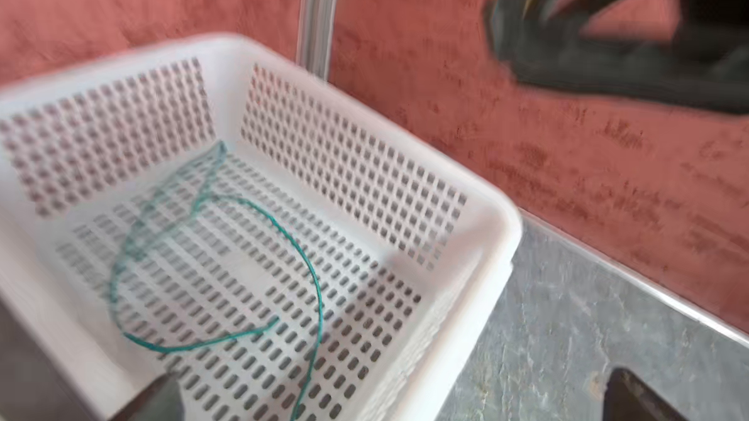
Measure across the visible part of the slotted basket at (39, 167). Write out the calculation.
Actual size: about 26.3 cm
Opposite edges: (72, 384), (376, 113)
Apparent size = sqrt((376 - 72)^2 + (384 - 113)^2) = 407 px
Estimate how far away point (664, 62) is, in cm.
8.3
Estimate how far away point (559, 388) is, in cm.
34.4
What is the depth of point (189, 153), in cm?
43.1
